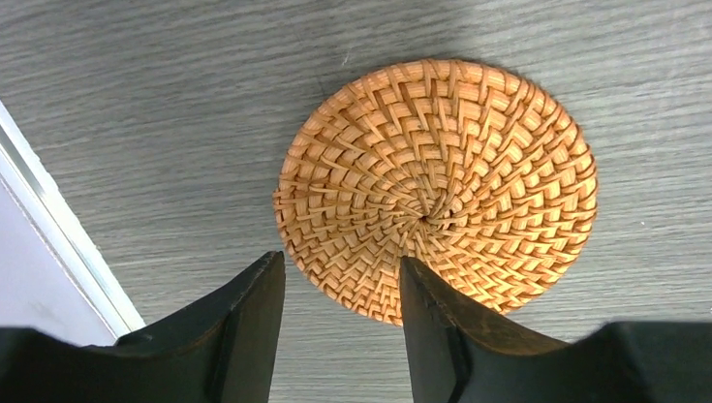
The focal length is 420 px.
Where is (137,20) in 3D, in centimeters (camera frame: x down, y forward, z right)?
(-5.4, 12.4, -6.6)

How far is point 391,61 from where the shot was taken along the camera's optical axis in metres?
0.123

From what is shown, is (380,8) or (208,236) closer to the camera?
(380,8)

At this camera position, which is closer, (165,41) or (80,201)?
(165,41)

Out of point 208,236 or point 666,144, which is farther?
point 208,236

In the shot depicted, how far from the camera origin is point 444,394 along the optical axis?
0.078 metres

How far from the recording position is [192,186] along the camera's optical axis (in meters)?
0.154

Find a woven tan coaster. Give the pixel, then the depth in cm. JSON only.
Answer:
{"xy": [436, 182], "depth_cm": 13.7}

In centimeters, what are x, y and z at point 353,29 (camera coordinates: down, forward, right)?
(-4.9, 11.9, -0.1)

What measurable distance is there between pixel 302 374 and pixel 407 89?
0.155 meters

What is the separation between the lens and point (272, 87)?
131mm

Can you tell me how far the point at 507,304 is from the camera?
0.163 metres

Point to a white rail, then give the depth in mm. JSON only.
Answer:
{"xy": [24, 188], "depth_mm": 182}

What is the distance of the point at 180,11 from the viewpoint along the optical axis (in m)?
0.121

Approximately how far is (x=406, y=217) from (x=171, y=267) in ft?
0.344

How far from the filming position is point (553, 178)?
0.133 metres

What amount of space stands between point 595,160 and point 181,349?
128 mm

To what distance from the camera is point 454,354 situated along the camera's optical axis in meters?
0.071

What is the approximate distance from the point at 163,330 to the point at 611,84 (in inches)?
5.14
